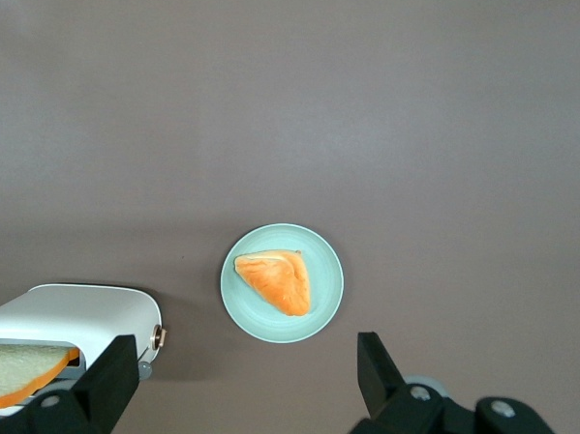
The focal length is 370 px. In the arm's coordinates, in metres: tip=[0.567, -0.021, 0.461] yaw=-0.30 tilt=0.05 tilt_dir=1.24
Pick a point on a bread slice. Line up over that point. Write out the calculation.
Bread slice: at (277, 274)
Going straight down, the gripper lands at: (269, 213)
Offset right in the picture ≈ 0.011 m
Offset up in the picture ≈ -0.094 m
Picture right, in the arm's axes = (cos(yaw), sin(yaw)) = (cos(-0.30), sin(-0.30)) = (0.955, -0.296)
Picture up, in the arm's axes = (-sin(yaw), cos(yaw)) = (0.296, 0.955)
Move = offset right · picture right + offset up · picture up = 0.011 · (0.955, -0.296) + (-0.094) · (0.296, 0.955) = (-0.017, -0.093) m
Goal = tip + move = (0.567, -0.021) + (-0.017, -0.093) = (0.550, -0.114) m
Distance to move = √((-0.017)² + (-0.093)²) = 0.095 m
Lined up before the move (within 0.02 m)? 0.095 ≥ 0.02, so no
